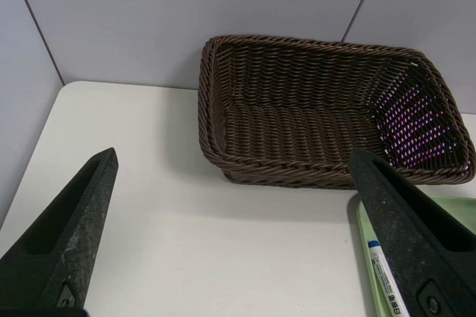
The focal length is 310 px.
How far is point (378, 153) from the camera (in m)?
0.431
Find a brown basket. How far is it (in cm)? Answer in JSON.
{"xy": [305, 99], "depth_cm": 46.1}
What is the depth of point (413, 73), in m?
0.406
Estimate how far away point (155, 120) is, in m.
0.457
